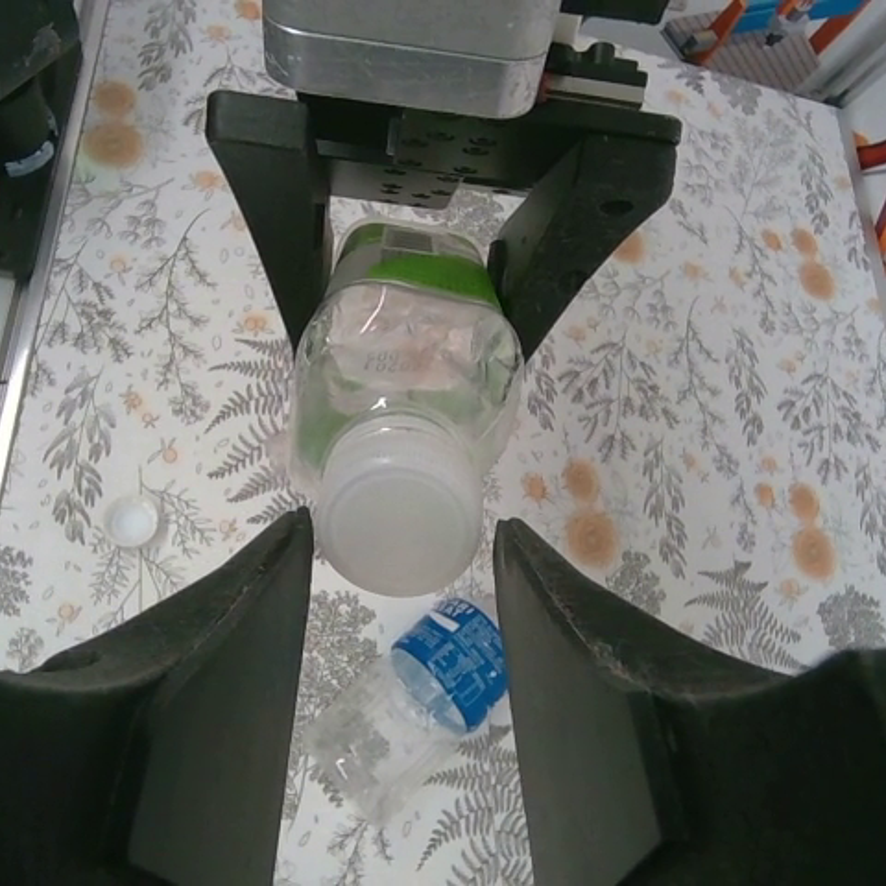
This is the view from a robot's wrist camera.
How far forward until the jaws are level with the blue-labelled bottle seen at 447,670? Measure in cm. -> 7.7
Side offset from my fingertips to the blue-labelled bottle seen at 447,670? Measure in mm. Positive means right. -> 22
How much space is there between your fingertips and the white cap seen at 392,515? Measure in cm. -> 1.3
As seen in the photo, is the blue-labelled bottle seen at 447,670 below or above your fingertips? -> below
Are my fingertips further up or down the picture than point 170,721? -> up
